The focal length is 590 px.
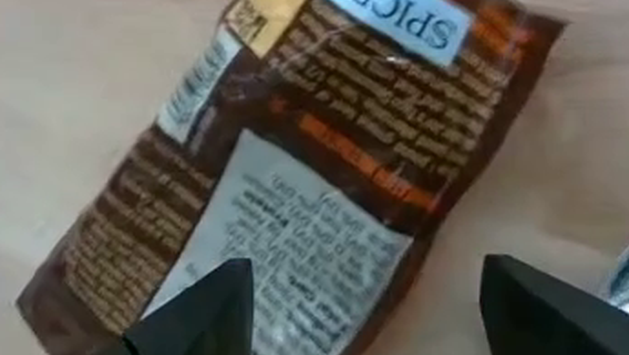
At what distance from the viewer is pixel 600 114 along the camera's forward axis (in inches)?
4.48

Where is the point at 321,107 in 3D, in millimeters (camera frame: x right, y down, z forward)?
(2, -14, 118)

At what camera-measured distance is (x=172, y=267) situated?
0.134 m

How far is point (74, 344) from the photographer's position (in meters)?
0.144

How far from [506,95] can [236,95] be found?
0.054 m

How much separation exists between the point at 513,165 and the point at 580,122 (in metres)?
0.015

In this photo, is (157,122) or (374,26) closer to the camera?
(374,26)

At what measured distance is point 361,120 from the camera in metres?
0.116

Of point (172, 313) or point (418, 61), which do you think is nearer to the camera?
point (172, 313)

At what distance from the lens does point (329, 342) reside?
123mm

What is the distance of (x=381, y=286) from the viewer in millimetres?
118

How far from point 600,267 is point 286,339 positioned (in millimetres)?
64

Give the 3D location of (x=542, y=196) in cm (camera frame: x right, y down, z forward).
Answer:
(4.5, 0.4, 11.5)

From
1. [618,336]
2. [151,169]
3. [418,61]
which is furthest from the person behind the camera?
[151,169]

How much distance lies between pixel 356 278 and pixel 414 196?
2.1cm

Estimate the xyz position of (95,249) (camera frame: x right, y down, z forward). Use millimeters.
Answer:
(-53, 17, 143)

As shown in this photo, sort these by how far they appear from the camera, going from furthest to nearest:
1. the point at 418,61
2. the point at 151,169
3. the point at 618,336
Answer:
the point at 151,169
the point at 418,61
the point at 618,336

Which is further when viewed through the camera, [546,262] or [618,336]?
[546,262]

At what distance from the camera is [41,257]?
6.14 inches

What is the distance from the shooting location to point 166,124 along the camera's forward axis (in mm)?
136

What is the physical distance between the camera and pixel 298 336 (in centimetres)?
12.5

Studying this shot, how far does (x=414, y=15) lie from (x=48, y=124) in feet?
0.348

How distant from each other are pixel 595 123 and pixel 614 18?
0.021 meters
